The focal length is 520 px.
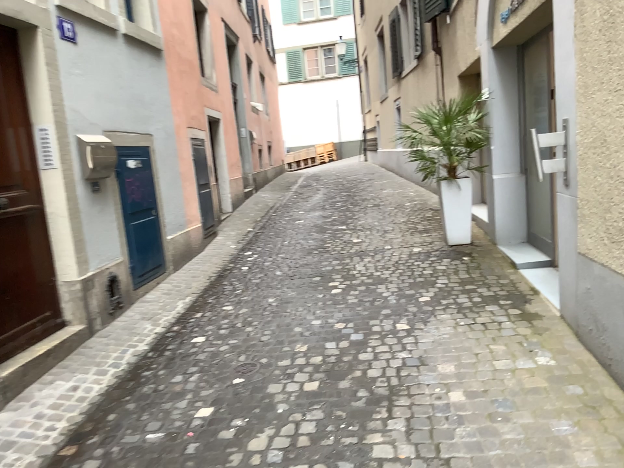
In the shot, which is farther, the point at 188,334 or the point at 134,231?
the point at 134,231

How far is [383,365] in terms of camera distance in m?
3.04

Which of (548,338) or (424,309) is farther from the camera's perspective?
(424,309)

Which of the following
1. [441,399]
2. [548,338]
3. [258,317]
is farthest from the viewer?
[258,317]

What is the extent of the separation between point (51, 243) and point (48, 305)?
17.2 inches

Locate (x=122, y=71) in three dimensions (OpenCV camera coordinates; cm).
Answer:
(-160, -142, 449)

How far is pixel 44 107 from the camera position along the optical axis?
3631 millimetres

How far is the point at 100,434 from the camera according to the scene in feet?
8.81

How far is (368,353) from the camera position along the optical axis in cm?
321

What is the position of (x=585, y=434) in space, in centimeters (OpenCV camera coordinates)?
(120, 86, 223)

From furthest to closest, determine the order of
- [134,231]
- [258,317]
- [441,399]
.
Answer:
[134,231]
[258,317]
[441,399]

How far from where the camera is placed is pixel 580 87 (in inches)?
107

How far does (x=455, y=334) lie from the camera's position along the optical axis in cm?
332

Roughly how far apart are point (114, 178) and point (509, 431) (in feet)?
11.3

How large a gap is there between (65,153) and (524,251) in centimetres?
404

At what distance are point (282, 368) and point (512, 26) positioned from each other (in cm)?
338

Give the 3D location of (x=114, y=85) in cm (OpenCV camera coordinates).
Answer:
(-162, -126, 438)

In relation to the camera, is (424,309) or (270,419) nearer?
(270,419)

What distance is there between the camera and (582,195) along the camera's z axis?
9.55 ft

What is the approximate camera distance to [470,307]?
373 centimetres

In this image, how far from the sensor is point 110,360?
3514mm

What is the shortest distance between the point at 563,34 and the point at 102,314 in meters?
3.62

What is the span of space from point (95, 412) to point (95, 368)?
0.57m
